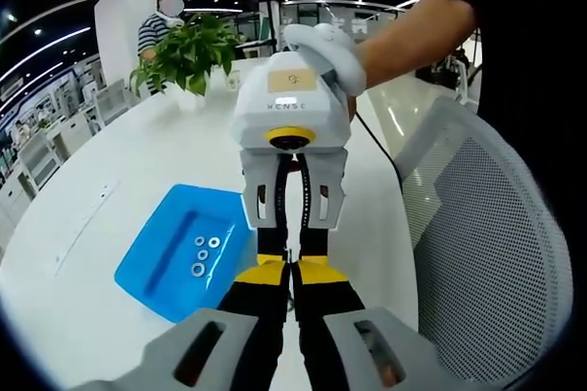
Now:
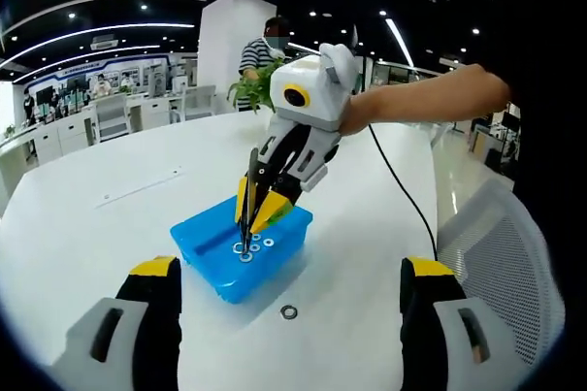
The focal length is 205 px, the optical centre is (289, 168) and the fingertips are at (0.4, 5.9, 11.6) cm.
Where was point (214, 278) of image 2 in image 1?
[175, 313]
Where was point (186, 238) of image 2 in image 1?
[133, 277]
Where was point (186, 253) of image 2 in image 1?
[138, 297]
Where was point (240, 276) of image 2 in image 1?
[200, 296]
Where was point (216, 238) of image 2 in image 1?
[163, 258]
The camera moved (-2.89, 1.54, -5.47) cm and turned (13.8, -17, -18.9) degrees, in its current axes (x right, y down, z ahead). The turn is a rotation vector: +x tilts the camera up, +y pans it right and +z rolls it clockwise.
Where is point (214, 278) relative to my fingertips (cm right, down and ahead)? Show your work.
In image 1: (175, 313)
Lens distortion: too large to triangulate
Depth by eye ≈ 17.4 cm
Right of the camera ≈ -7.4 cm
Down from the camera ≈ 11.1 cm
From the fingertips = (right, down, depth) − fingertips = (-7.4, 11.1, 17.4) − (0.4, 5.9, 11.6) = (-7.8, 5.2, 5.8) cm
Between the fingers? no
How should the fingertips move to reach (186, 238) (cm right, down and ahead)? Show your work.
In image 1: (133, 277)
Lens distortion: too large to triangulate
Depth by eye ≈ 24.6 cm
Right of the camera ≈ -14.1 cm
Down from the camera ≈ 9.6 cm
From the fingertips = (right, down, depth) − fingertips = (-14.1, 9.6, 24.6) − (0.4, 5.9, 11.6) = (-14.5, 3.7, 13.0) cm
Between the fingers? no
